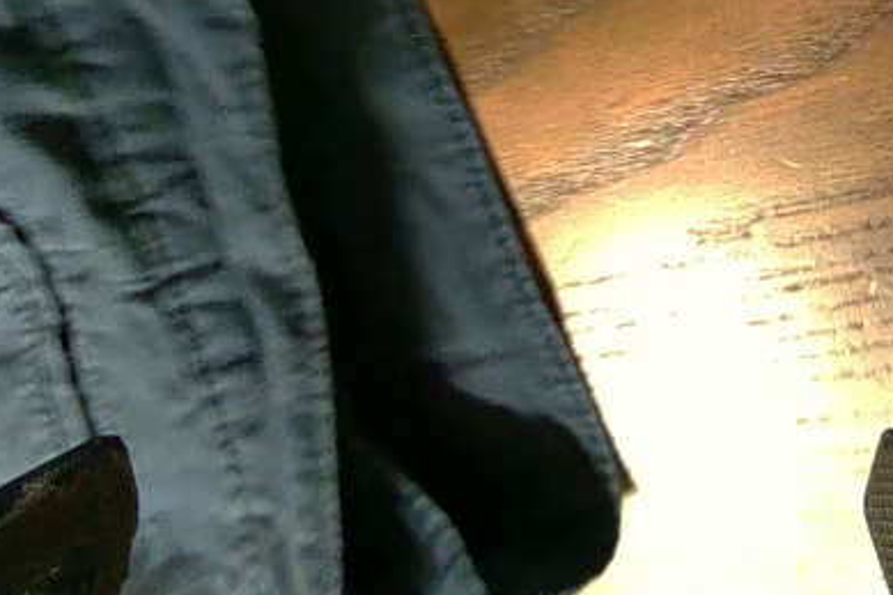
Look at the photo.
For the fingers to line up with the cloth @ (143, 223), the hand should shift 82 mm left.
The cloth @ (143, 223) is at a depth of 172 mm.
